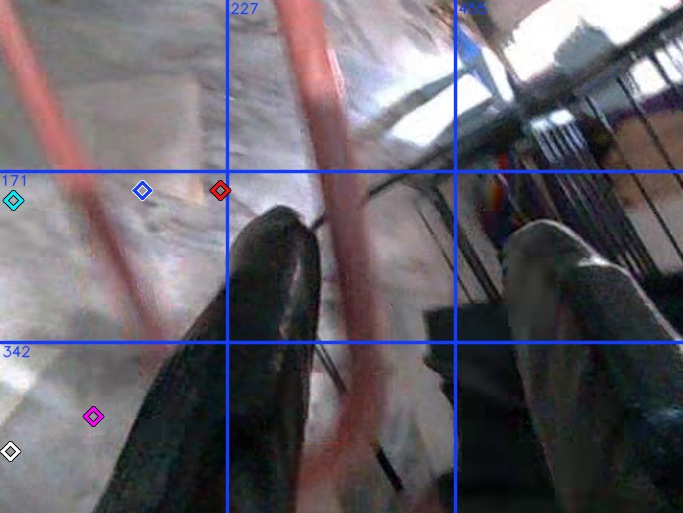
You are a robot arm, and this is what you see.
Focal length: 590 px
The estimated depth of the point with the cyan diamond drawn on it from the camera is 845 millimeters.
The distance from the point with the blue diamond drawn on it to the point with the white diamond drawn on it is 446 millimeters.
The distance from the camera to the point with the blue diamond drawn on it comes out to 1001 millimeters.
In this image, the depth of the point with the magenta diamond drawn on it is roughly 799 millimeters.
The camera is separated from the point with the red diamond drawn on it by 1134 millimeters.
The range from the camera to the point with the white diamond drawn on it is 718 millimeters.
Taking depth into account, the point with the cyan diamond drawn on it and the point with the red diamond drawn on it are 372 millimeters apart.
